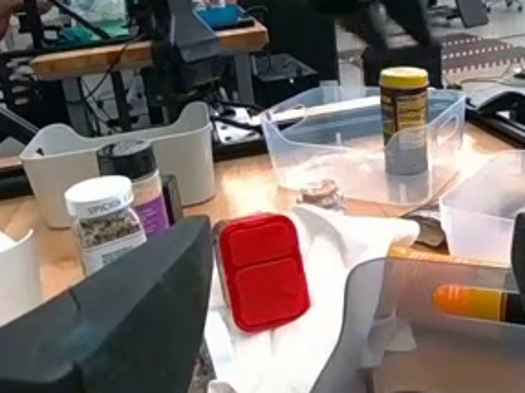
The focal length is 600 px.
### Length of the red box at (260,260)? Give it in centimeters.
~6.9 cm

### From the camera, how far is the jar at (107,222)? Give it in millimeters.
~399 mm

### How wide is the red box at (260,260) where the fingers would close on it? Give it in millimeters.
~49 mm

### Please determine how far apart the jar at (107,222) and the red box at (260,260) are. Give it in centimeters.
~11.5 cm

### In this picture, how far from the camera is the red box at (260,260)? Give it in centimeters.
~35.9 cm

